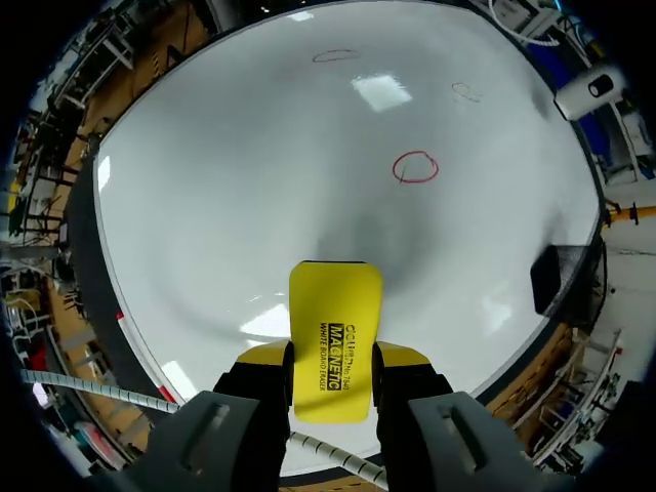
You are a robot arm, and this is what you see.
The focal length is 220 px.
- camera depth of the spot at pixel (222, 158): 0.167 meters
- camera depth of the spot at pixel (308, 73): 0.169 meters
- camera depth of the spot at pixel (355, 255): 0.172 meters
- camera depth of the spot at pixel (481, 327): 0.178 meters
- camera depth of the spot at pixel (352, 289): 0.109 meters
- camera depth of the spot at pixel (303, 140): 0.170 meters
